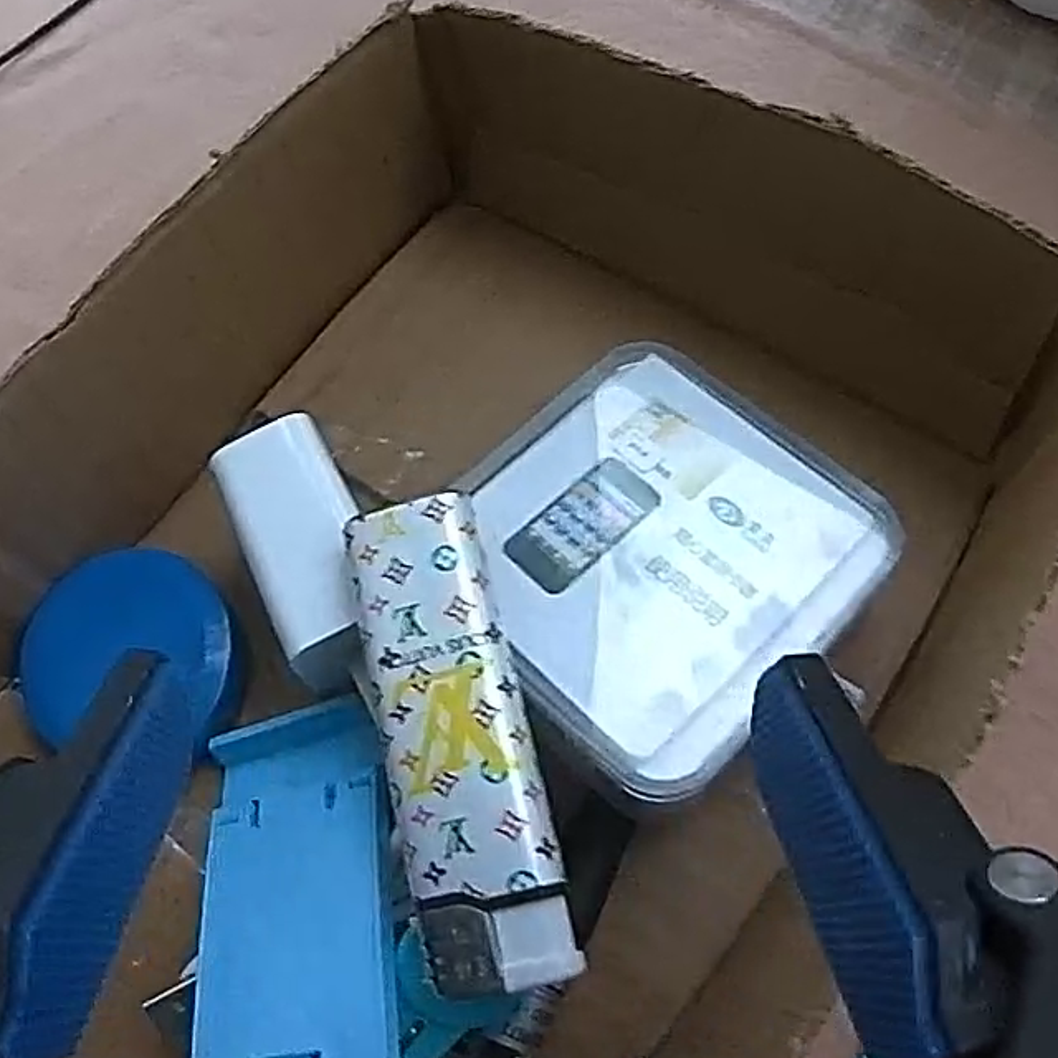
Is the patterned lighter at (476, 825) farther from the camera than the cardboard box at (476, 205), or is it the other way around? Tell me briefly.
The cardboard box.

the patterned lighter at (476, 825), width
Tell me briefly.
I'd put it at 23 millimeters.

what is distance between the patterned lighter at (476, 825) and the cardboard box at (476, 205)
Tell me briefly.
Straight line: 164 millimeters.

